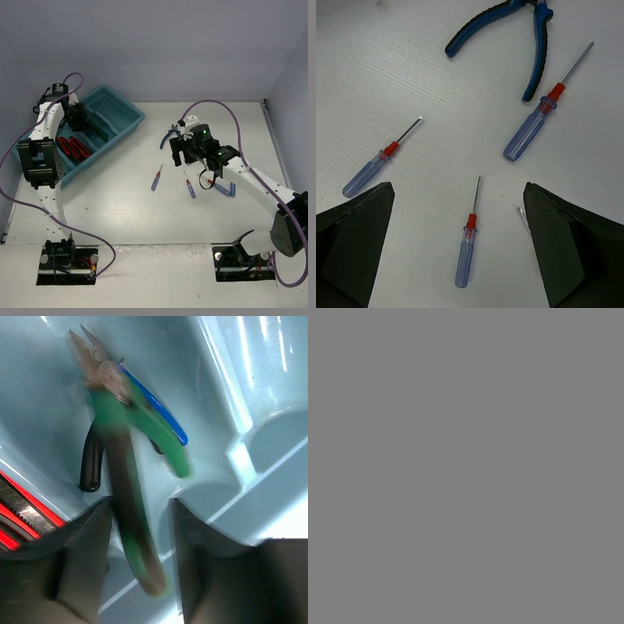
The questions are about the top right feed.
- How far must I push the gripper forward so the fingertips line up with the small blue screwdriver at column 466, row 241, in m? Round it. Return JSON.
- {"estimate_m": 0.03}
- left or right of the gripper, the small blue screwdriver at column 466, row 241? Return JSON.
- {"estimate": "right"}
